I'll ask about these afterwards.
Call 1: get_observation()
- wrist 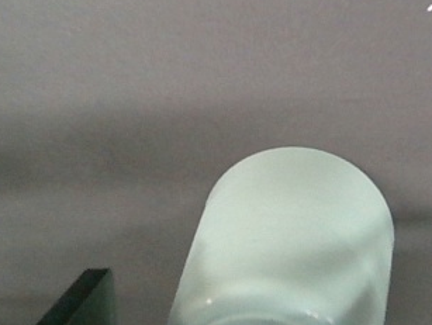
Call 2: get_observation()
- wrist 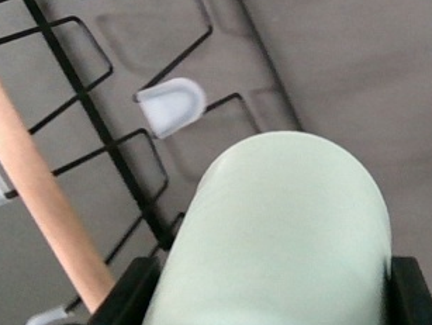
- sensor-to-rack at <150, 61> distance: 0.379 m.
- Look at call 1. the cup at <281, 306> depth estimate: 0.133 m.
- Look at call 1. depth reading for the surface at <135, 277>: 0.245 m.
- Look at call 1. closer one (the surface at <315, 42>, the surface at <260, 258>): The surface at <260, 258>.
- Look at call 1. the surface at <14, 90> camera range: 0.227 m.
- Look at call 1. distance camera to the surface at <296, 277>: 0.137 m.
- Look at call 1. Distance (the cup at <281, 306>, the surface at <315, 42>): 0.101 m.
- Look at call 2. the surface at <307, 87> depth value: 0.363 m.
